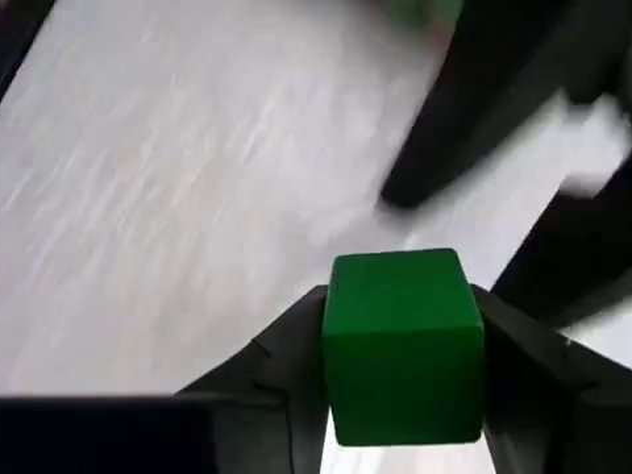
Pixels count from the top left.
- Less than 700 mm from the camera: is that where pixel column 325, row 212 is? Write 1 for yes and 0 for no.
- 1
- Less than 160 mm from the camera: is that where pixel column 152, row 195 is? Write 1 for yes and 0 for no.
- 0
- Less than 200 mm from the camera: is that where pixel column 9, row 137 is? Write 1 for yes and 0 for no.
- 0
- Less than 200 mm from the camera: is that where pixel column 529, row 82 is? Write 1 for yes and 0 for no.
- 1
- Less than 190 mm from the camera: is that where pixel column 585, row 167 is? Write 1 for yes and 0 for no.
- 0
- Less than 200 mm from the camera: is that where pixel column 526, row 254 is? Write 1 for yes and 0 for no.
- 1
